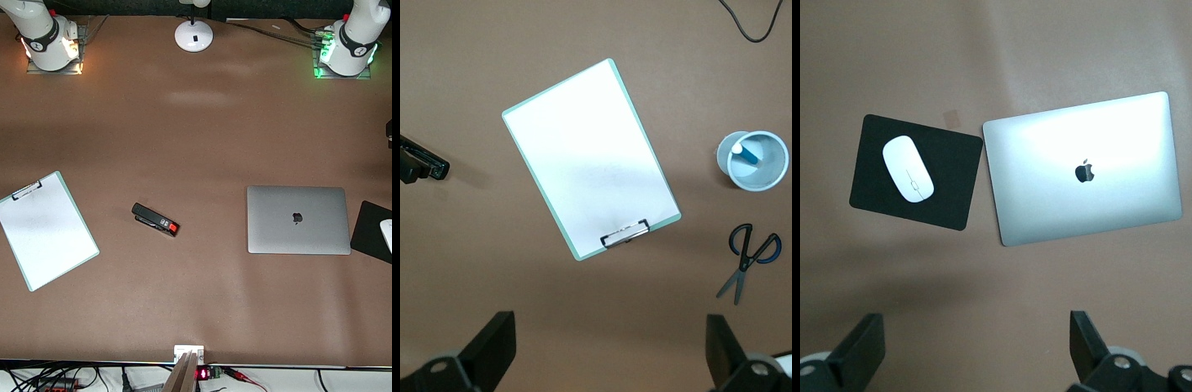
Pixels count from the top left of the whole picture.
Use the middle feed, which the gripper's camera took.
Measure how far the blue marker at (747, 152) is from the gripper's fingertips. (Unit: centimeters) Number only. 39.8
